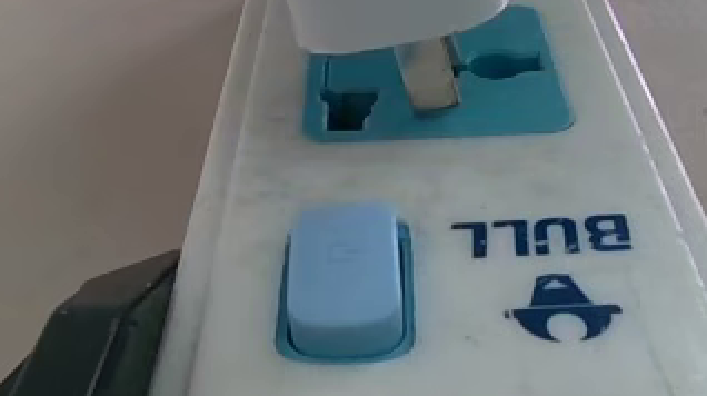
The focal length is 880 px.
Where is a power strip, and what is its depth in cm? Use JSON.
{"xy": [459, 323], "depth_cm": 8.3}
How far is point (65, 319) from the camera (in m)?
0.081
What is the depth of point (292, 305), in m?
0.081
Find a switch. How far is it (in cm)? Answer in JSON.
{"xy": [345, 281], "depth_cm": 8.4}
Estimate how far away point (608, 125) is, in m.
0.107
